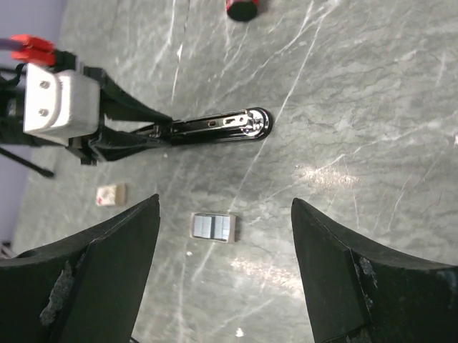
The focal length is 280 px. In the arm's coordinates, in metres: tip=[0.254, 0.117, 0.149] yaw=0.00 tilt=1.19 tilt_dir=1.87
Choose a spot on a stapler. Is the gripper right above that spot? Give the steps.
Stapler: pixel (215, 128)
Spot straight below the gripper: (322, 216)
Error right in the image ~ -0.111 m
Error up in the image ~ 0.103 m
Image right, in the arm's axes = (cos(yaw), sin(yaw)) = (cos(0.00), sin(0.00)) = (1.000, 0.000)
Image up, in the arm's axes = (-sin(yaw), cos(yaw)) = (0.000, 1.000)
Move = error right * image right + error up * image up = -0.111 * (1.000, 0.000) + 0.103 * (0.000, 1.000) = (-0.111, 0.103) m
Goal = tip + move = (0.254, 0.117) + (-0.111, 0.103) = (0.143, 0.220) m
Distance to move = sqrt((-0.111)**2 + 0.103**2) = 0.151 m
Lined up (within 0.02 m)? 0.151 >= 0.02, so no
